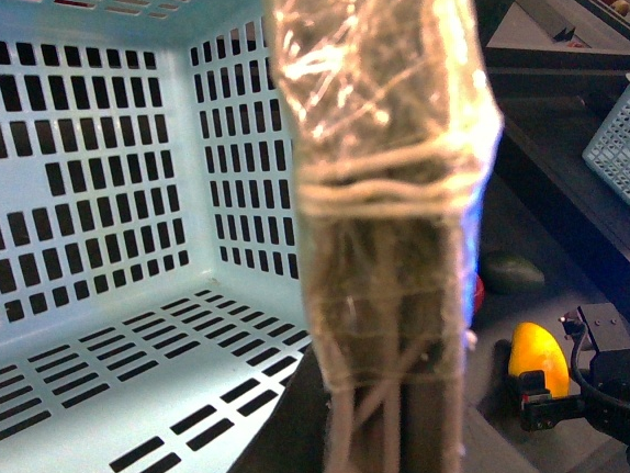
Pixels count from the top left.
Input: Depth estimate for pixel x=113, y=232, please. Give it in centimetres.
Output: Approximately 32 cm
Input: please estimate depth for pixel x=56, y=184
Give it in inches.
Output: Approximately 11 in
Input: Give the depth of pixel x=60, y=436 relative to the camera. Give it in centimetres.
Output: Approximately 22 cm
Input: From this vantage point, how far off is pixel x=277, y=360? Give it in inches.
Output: Approximately 11 in
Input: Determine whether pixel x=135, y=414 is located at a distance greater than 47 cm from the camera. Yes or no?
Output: No
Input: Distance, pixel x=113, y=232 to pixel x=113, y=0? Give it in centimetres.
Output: Approximately 15 cm
